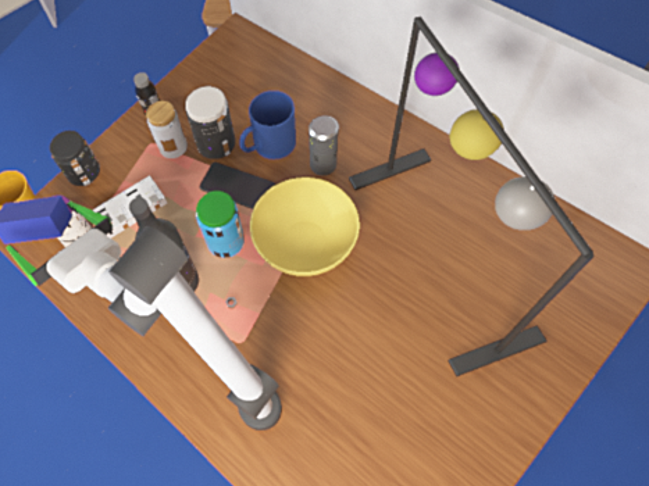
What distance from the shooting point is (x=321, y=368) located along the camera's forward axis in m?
1.073

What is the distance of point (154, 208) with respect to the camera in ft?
3.926

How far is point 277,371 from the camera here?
106.9cm

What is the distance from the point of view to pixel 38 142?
2.270 meters

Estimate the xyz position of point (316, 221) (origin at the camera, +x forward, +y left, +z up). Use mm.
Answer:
(1188, 18, 41)

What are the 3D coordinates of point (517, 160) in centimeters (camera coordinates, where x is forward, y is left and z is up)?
(78.0, -22.5, 9.9)

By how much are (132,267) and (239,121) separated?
784mm

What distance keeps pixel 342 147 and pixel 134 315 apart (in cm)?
69.8

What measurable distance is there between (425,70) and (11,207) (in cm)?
65.2

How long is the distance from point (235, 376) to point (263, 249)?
1.188 ft

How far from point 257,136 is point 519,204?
57.5 centimetres

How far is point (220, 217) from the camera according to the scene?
1.038 metres

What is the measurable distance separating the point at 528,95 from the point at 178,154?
65.7cm

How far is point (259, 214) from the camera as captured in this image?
114.4cm

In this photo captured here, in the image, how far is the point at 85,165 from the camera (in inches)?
46.32

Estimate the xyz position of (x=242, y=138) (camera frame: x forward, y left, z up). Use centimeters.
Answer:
(117.9, 16.0, 20.5)

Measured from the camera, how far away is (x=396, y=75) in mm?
1243

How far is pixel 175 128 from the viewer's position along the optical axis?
117.8cm
